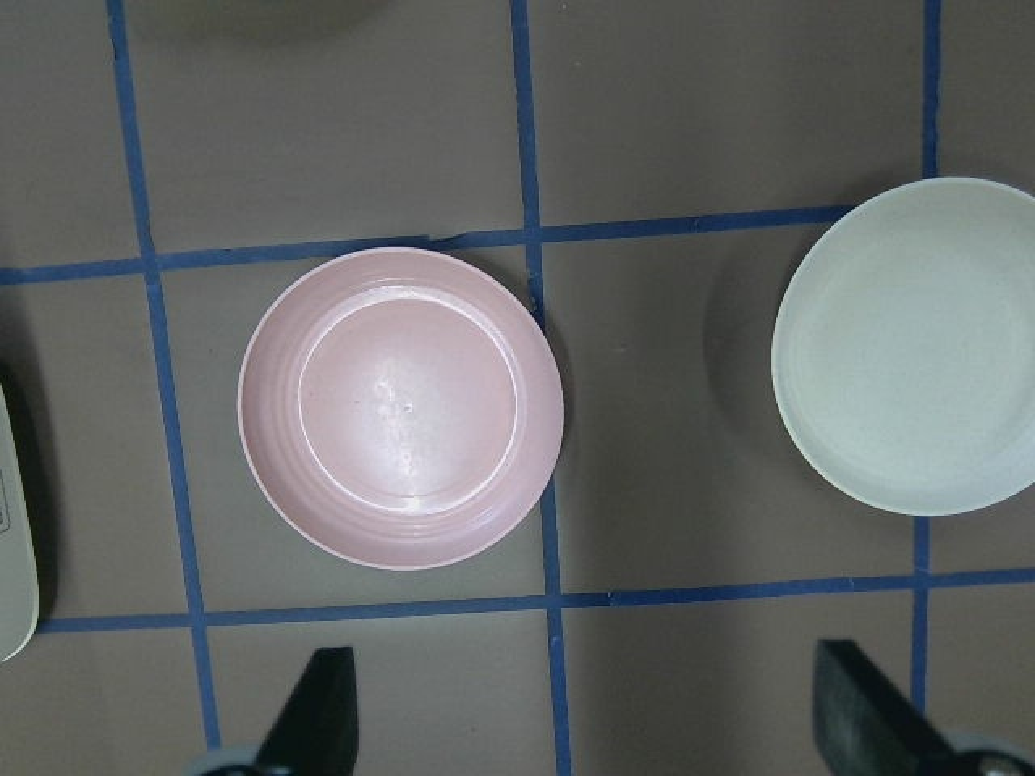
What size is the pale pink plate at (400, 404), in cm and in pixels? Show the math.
Actual size ≈ 20.4 cm
Edge pixels: (238, 408), (561, 408)
Size in the image = 561 - 238 = 323 px
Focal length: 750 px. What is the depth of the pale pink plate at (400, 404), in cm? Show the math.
Distance from the camera = focal length · actual size / size in the image = 750 · 20.4 / 323 = 47.4 cm
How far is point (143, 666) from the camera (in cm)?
52.2
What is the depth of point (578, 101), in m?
0.456
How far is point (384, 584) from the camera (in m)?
0.509
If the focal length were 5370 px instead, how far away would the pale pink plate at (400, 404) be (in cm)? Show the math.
Distance from the camera = focal length · actual size / size in the image = 5370 · 20.4 / 323 = 339.2 cm
